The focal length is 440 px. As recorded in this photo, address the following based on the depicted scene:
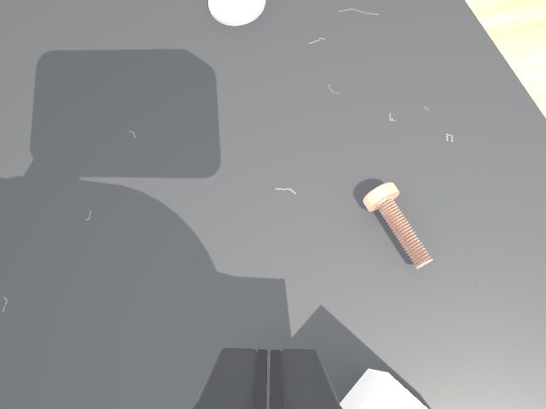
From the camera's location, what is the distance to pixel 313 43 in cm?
17.1

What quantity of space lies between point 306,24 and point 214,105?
0.165ft

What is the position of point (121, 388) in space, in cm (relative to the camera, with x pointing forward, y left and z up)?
(13.4, 4.7, -5.7)

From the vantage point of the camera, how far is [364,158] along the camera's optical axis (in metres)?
0.153

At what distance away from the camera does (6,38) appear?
18.5 centimetres

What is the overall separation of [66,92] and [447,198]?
0.489 ft

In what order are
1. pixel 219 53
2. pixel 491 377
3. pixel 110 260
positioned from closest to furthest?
pixel 491 377 → pixel 110 260 → pixel 219 53

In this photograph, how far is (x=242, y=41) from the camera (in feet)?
0.571

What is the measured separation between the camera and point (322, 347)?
0.134 metres

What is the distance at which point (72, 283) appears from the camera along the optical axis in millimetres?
147

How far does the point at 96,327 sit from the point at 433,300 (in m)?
0.108

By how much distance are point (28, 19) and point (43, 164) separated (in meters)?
0.072

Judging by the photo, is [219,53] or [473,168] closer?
[473,168]

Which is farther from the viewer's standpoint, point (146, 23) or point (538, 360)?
point (146, 23)

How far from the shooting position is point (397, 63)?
0.165 metres

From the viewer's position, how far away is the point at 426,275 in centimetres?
13.8

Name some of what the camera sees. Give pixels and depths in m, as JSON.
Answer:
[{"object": "bolt", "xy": [397, 221], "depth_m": 0.137}, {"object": "coin", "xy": [235, 10], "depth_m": 0.177}]

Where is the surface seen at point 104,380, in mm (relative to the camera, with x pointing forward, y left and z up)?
(136, 52, -55)
